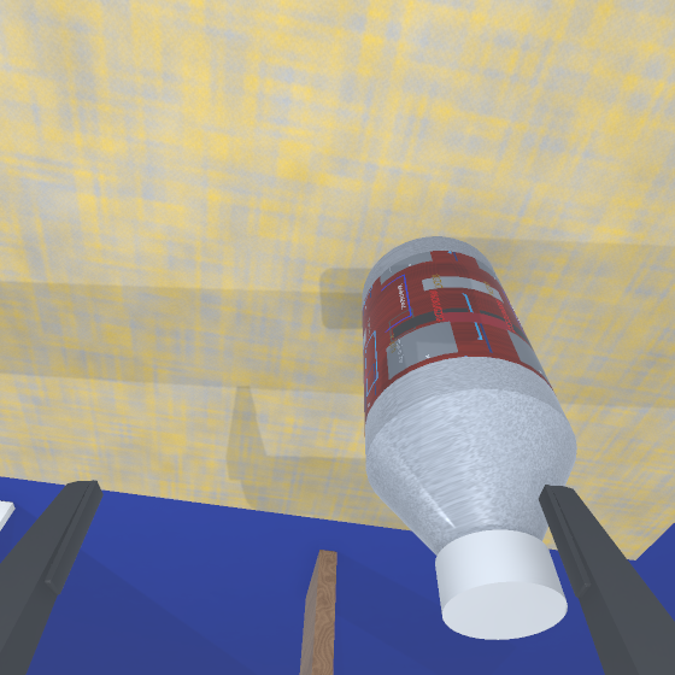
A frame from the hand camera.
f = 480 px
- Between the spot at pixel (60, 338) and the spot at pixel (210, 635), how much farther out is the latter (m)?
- 1.787 metres.
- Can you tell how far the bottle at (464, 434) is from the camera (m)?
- 0.132 metres.
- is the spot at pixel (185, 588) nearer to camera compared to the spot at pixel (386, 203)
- Nope.
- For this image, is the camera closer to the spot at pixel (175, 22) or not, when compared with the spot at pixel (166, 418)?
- Yep.
